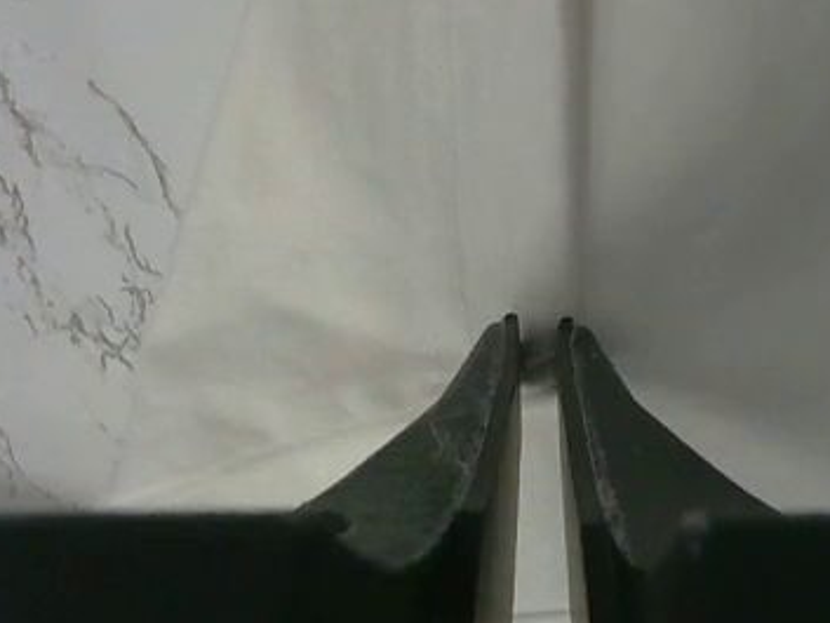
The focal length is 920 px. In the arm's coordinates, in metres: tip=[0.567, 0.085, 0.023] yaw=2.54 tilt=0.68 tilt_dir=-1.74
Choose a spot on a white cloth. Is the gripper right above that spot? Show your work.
White cloth: at (807, 22)
Where the gripper would land: (548, 335)
Gap right in the image ≈ 0.038 m
Gap up in the image ≈ 0.052 m
Image right, in the arm's axes = (cos(yaw), sin(yaw)) = (cos(2.54), sin(2.54)) = (-0.824, 0.566)
Image up, in the arm's axes = (-sin(yaw), cos(yaw)) = (-0.566, -0.824)
Move = gap right · image right + gap up · image up = 0.038 · (-0.824, 0.566) + 0.052 · (-0.566, -0.824) = (-0.061, -0.021) m
Goal = tip + move = (0.567, 0.085) + (-0.061, -0.021) = (0.506, 0.064) m
Distance to move = √((-0.061)² + (-0.021)²) = 0.065 m
Lined up (within 0.02 m)? 0.065 ≥ 0.02, so no
